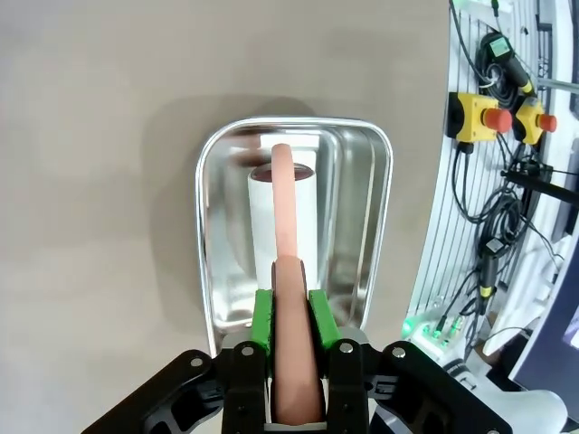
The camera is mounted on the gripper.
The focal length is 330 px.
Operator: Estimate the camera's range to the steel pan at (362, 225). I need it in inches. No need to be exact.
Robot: ~9 in.
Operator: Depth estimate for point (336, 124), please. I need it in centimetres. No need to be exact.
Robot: ~18 cm.
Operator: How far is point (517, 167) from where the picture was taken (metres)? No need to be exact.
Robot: ~0.62 m.
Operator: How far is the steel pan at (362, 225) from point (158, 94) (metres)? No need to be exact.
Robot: ~0.17 m.
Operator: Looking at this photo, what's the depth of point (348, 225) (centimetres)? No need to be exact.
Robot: ~25 cm.
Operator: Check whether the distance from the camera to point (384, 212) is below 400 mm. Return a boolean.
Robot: True
